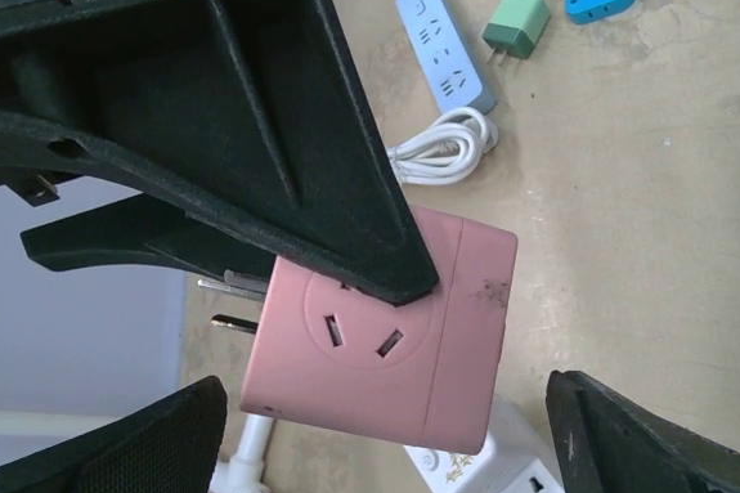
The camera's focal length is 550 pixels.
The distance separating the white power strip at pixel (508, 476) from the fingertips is 23.9 cm.
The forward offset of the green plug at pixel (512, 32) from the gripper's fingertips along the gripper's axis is 38.9 cm.
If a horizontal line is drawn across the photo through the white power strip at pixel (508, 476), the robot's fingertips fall above it.
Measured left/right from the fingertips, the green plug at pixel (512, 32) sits 8.3 cm right.
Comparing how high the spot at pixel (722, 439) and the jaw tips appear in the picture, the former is lower.
